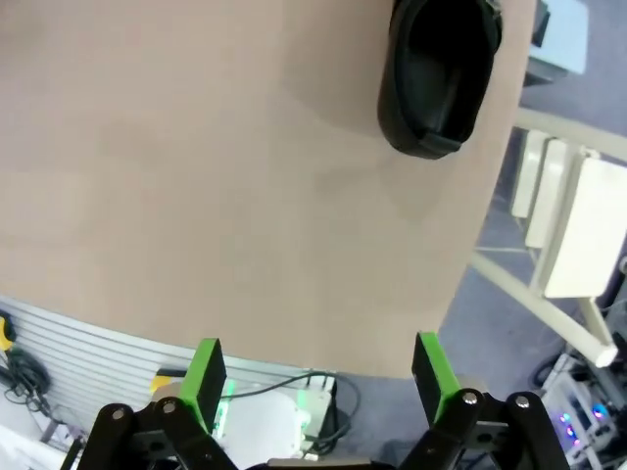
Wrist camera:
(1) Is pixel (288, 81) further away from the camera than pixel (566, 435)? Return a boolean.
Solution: False
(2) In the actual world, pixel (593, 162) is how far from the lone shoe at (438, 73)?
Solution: 473 millimeters
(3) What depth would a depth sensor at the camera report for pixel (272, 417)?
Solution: 583 millimeters
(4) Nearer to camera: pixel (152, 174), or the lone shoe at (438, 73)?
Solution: The lone shoe at (438, 73)
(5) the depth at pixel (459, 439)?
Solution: 83 millimeters
